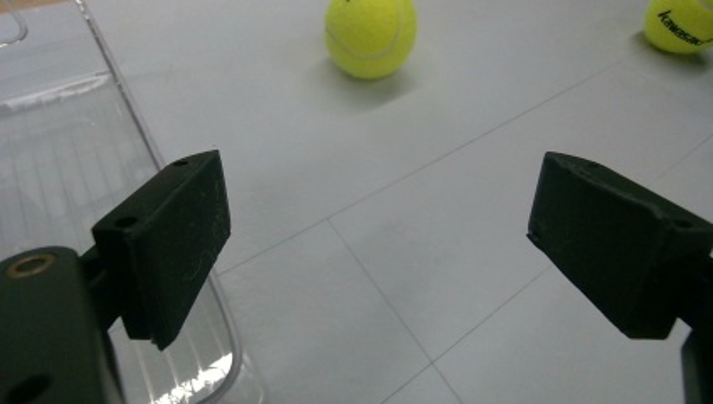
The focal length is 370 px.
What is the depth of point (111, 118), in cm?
23.3
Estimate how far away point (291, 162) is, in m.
0.228
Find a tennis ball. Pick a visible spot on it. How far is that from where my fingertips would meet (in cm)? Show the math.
Where the fingertips would meet: at (372, 186), depth ≈ 10.8 cm
Tennis ball: at (370, 26), depth ≈ 23.2 cm
Ahead = object depth − fingertip depth = 23.2 − 10.8 = 12.4 cm
Right of the fingertips ≈ 0.4 cm
Down from the fingertips ≈ -10.8 cm
Total distance = √(ahead² + right² + down²) = √(12.4² + 0.4² + (-10.8)²) = 16.4 cm
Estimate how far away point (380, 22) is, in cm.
23.2
